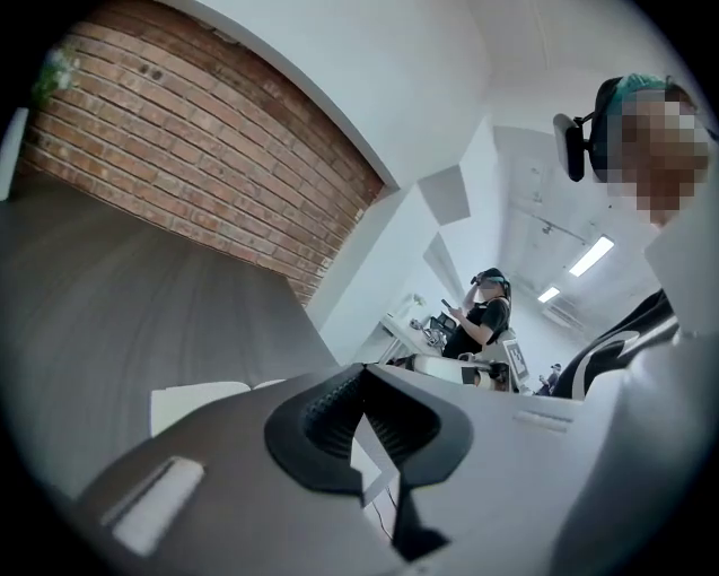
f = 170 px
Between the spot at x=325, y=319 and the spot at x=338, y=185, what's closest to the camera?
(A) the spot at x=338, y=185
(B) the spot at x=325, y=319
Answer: (A) the spot at x=338, y=185
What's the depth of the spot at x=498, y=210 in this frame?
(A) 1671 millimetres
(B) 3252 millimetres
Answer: (A) 1671 millimetres
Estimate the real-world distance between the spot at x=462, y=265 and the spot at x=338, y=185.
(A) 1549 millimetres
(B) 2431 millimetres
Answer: (A) 1549 millimetres
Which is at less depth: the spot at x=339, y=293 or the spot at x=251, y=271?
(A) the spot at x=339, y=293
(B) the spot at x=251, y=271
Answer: (B) the spot at x=251, y=271
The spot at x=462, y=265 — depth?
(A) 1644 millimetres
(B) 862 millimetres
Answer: (A) 1644 millimetres
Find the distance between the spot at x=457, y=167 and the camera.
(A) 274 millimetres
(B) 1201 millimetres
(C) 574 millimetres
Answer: (C) 574 millimetres
